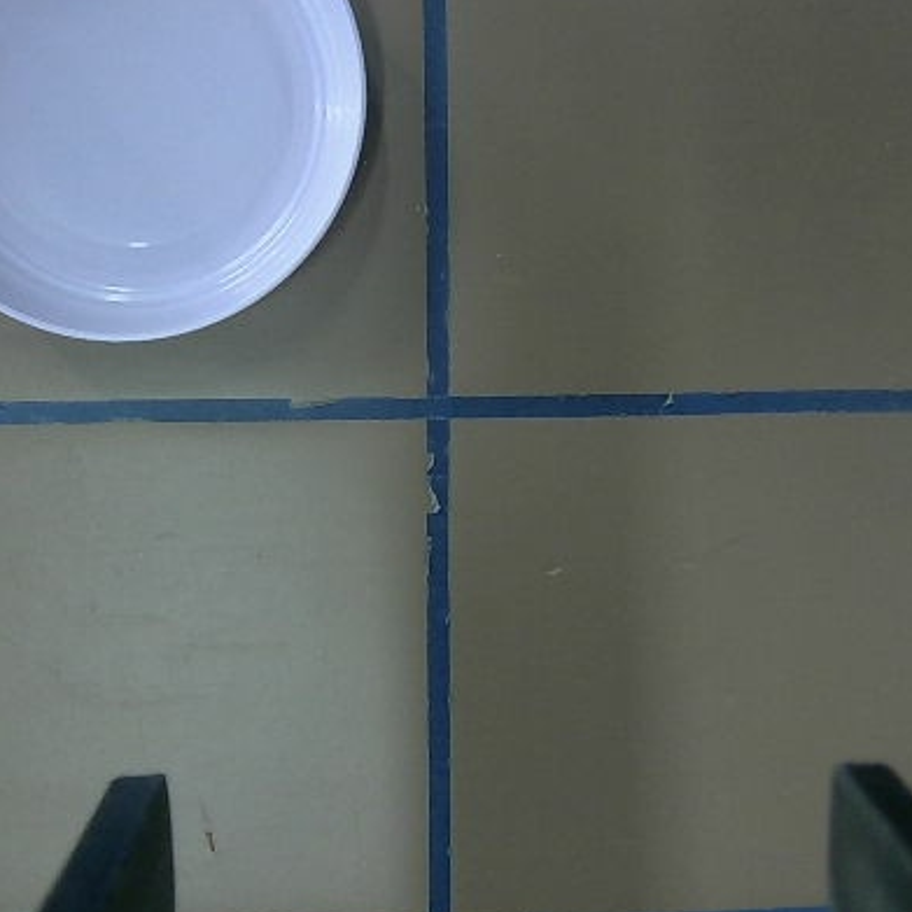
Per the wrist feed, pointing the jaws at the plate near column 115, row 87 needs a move up.
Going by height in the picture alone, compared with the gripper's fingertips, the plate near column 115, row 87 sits higher.
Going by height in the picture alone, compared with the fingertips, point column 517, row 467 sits higher.
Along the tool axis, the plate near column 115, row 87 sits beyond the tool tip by 0.318 meters.
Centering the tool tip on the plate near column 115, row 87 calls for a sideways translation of 0.138 meters left.
